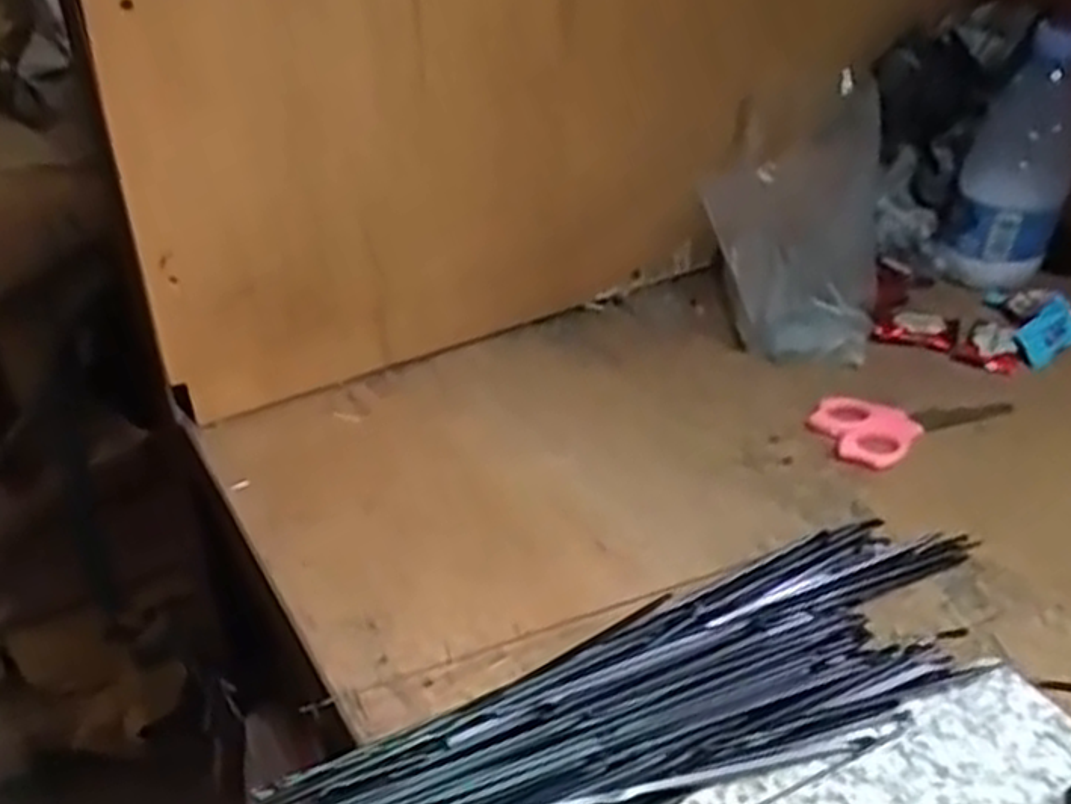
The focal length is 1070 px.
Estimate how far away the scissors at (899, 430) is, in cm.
60.7
